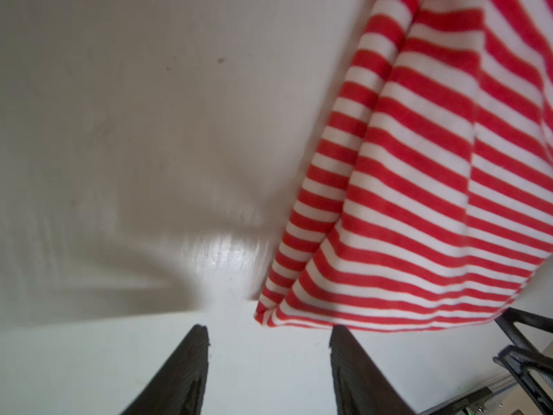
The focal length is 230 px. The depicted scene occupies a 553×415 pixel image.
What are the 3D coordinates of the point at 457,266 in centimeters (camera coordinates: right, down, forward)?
(8.8, 2.7, 11.6)

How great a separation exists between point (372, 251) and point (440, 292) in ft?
0.18

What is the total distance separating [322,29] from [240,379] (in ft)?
0.56

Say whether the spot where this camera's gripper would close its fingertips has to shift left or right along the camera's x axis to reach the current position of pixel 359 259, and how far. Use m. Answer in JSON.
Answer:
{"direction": "right", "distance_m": 0.038}

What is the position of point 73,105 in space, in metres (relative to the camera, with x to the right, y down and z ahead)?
(-0.055, -0.026, 0.061)

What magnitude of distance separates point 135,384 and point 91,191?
0.318 ft

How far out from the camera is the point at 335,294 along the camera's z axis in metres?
0.10

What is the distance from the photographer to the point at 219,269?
102 mm

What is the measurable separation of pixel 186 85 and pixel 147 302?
0.08 metres

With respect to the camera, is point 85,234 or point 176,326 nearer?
point 85,234

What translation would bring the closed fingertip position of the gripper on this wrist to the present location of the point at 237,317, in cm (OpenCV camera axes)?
(-1.7, 0.2, 2.4)

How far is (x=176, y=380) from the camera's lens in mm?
65

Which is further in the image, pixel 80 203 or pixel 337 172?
pixel 337 172

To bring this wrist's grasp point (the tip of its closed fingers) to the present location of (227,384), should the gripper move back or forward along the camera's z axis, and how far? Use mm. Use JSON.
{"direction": "forward", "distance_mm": 46}

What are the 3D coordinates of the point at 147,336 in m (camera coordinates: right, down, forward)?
(-0.058, 0.054, 0.103)

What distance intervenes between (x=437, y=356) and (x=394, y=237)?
0.24m

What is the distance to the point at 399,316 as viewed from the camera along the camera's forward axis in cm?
12.1

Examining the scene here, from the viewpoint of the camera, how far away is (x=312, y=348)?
0.16 meters

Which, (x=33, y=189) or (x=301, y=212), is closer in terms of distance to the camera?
(x=33, y=189)

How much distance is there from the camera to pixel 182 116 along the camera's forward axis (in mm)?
72

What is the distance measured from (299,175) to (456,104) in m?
0.06

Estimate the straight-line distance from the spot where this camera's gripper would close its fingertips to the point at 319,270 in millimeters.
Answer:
34

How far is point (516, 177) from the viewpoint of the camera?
0.362 feet

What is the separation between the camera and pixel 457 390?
0.35m

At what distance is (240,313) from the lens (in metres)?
0.12
